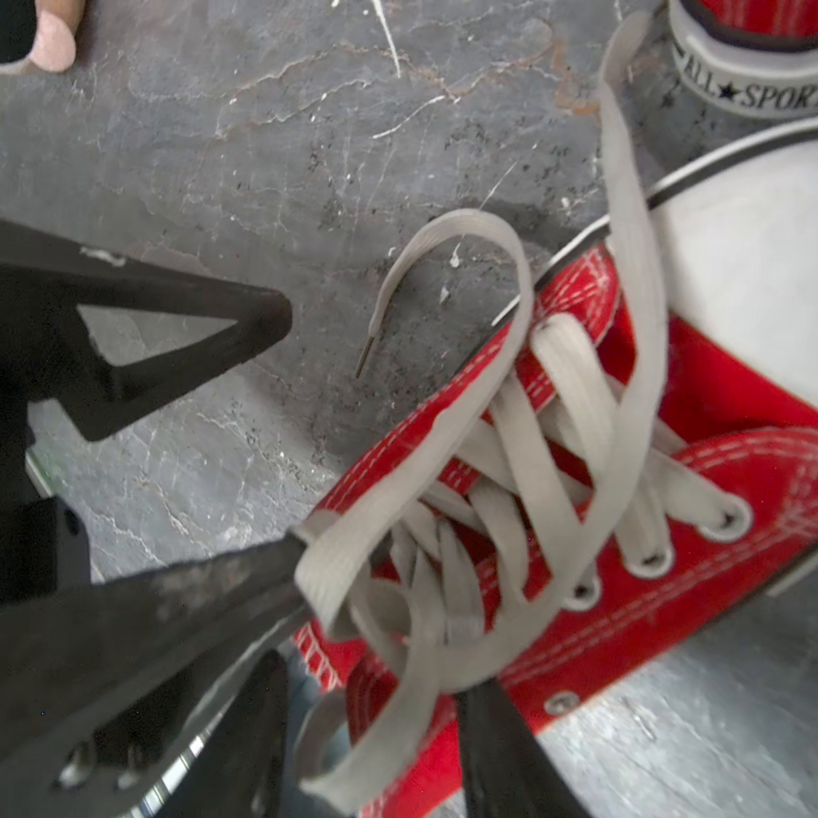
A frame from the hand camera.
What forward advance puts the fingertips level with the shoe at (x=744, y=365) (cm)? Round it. Close to 3 cm.
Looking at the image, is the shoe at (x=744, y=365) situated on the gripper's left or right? Easy: right.
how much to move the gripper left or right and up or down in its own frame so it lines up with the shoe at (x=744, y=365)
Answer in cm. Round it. Move 8 cm right and 5 cm up.
